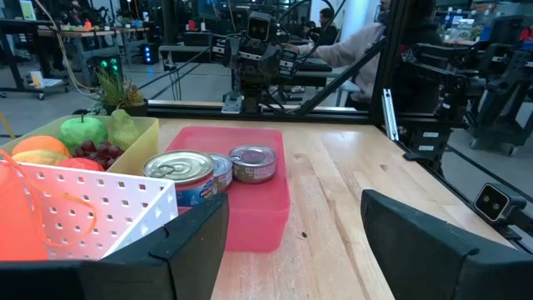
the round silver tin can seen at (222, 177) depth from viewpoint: 42 centimeters
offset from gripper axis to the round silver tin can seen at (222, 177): 8 centimeters left, 13 centimeters down
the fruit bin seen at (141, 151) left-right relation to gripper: left
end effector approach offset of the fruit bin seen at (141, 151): 34 centimeters
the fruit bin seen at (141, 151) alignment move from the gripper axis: 23 centimeters left, 10 centimeters down
